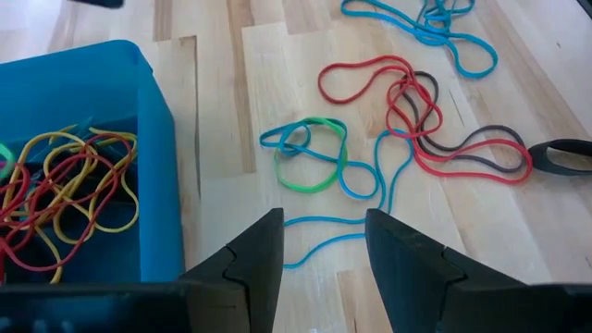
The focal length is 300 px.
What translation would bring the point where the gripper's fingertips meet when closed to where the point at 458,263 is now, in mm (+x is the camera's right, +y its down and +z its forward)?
(25, 2, -43)

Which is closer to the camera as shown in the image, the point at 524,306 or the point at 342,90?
the point at 524,306

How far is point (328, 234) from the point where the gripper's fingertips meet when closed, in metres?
0.100

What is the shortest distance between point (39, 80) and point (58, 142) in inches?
1.88

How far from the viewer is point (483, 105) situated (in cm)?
24.0

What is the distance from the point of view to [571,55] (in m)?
0.255

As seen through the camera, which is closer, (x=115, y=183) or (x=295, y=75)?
(x=115, y=183)

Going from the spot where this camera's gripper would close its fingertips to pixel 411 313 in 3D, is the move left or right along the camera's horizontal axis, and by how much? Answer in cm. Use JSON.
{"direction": "right", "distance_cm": 1.7}

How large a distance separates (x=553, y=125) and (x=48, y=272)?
14.61 inches

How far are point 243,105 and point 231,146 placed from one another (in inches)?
1.53

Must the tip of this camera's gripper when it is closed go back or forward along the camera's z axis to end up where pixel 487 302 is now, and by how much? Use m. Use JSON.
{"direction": "back", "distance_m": 0.062}

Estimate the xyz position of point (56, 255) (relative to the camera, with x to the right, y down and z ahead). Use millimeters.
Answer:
(-153, 55, 187)

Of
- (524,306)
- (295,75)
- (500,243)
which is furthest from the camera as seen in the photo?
(295,75)

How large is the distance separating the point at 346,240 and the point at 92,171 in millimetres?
181

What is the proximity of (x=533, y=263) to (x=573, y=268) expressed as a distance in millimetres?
24

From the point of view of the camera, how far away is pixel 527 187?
0.692ft

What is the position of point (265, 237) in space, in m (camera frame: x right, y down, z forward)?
(-0.009, 0.018, 0.080)

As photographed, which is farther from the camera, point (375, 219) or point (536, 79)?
point (536, 79)

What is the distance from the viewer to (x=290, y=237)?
0.206 m

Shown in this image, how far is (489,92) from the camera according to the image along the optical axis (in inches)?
9.63

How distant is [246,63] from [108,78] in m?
0.111

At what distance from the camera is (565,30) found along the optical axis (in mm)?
266

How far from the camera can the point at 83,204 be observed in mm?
196

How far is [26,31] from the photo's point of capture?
0.303m

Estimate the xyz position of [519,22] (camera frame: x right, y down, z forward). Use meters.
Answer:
(0.204, -0.135, 0.273)

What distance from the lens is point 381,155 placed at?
227 mm

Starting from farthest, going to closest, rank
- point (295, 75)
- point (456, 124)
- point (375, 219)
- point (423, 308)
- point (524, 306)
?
point (295, 75) → point (456, 124) → point (375, 219) → point (423, 308) → point (524, 306)
